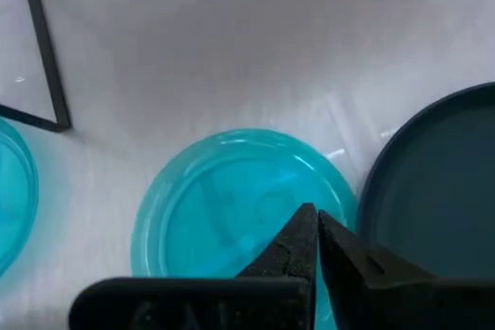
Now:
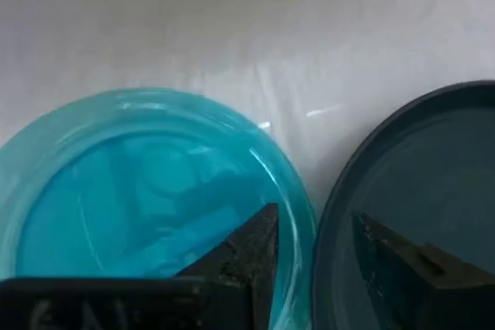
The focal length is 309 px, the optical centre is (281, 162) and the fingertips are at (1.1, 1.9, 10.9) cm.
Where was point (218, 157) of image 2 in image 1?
[283, 174]
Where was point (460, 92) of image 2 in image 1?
[463, 97]
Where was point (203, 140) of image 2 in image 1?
[274, 161]
